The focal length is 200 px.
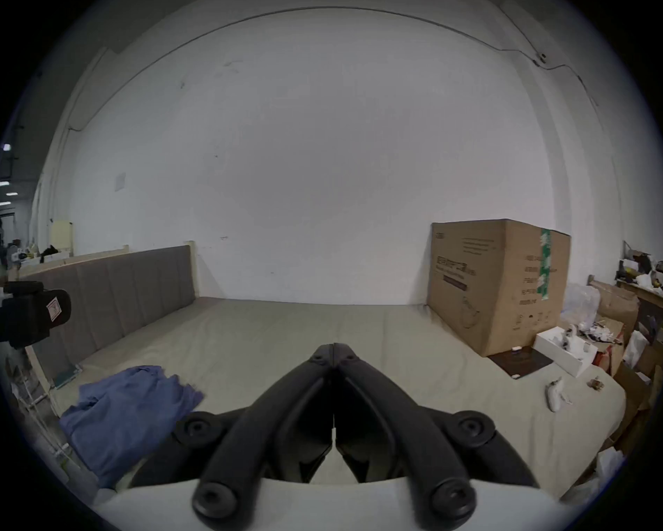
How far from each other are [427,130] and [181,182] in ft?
5.492

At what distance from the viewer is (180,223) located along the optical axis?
110.4 centimetres

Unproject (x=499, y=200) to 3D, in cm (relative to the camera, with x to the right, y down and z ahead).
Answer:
(115.4, -44.7, 99.2)

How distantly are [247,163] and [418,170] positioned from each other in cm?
101.7

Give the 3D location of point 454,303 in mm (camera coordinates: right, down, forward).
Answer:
(569, 177, 795)

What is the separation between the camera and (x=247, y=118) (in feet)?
3.194

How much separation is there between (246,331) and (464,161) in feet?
5.068

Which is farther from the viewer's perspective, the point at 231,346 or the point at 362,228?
the point at 362,228

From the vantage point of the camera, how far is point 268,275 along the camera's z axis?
3.736 ft

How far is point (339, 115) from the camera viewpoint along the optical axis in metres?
0.961

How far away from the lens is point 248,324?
2.689 ft

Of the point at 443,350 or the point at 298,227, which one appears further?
the point at 298,227

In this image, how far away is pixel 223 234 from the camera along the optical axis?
110.8 cm

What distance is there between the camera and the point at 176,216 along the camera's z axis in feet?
3.598

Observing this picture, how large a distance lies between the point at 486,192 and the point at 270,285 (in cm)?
152.6

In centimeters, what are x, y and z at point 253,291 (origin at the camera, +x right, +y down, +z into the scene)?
(-47.9, 15.8, 116.0)

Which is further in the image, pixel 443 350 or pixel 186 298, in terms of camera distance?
pixel 186 298

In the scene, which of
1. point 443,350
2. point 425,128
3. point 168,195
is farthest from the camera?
point 168,195

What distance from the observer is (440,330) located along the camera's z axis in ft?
2.534

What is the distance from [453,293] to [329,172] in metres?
0.899

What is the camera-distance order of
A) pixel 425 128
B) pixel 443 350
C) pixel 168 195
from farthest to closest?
pixel 168 195 → pixel 425 128 → pixel 443 350

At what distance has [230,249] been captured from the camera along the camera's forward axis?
112.2 cm

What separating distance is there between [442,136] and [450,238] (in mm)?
694
